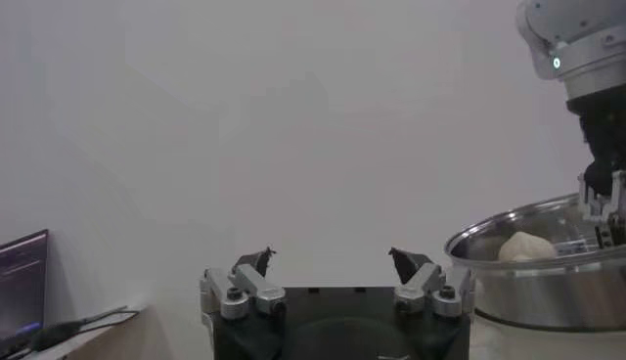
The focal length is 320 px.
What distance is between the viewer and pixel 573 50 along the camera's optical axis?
12.26 inches

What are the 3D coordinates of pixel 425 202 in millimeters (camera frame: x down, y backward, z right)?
(46, -713, 247)

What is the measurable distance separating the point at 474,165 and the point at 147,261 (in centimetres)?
77.9

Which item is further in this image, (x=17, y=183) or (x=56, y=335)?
(x=17, y=183)

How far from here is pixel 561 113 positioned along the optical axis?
0.680 metres

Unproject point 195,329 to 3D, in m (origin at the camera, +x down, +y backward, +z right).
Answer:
(0.341, -0.739, -0.276)

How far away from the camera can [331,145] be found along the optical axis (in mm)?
716

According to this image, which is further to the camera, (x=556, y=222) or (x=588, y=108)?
(x=556, y=222)

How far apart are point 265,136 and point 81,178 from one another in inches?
17.87

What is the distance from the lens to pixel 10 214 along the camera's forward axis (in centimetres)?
77.1

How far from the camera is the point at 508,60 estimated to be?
69.9 centimetres

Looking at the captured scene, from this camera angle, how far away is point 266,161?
723 millimetres

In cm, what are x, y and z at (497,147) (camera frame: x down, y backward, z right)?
(-7.5, -70.4, 40.3)

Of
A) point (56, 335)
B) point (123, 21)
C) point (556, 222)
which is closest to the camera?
point (556, 222)

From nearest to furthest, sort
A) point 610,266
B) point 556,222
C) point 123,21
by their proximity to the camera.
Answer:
point 610,266
point 556,222
point 123,21

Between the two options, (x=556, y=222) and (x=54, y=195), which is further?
(x=54, y=195)

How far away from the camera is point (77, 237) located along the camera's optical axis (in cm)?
76.0

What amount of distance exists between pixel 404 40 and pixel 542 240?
480mm

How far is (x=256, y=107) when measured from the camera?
721mm

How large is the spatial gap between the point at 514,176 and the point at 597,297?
466mm

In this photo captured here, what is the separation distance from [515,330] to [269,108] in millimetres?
589

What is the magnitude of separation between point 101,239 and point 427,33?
2.899ft

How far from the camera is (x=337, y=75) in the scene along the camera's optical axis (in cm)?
71.2
